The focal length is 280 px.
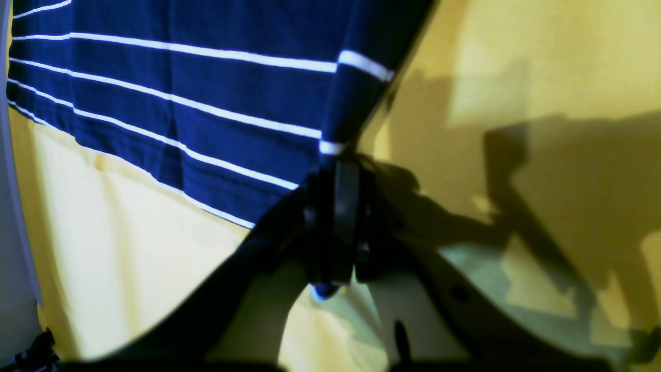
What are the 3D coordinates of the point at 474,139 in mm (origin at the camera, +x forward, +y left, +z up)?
(84, -41, 15)

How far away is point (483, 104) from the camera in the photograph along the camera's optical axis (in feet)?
0.26

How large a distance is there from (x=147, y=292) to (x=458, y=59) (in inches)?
10.99

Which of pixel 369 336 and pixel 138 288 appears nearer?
pixel 369 336

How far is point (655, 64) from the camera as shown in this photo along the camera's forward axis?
61 mm

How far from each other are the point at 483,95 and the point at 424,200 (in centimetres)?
3.7

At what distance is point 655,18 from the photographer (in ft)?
0.19

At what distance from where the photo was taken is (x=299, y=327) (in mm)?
148

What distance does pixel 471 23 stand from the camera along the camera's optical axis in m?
0.08

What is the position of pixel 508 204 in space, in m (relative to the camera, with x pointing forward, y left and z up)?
(0.084, -0.052, -0.005)

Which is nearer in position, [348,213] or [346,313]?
[348,213]

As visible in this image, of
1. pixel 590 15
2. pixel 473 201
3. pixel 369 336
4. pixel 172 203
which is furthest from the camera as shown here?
pixel 172 203

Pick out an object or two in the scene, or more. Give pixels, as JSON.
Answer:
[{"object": "T-shirt", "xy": [181, 94]}]

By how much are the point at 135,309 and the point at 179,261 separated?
0.418 ft

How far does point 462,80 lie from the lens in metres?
0.08

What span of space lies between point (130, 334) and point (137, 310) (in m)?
0.06

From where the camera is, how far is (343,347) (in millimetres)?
136

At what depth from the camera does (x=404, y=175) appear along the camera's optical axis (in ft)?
0.32
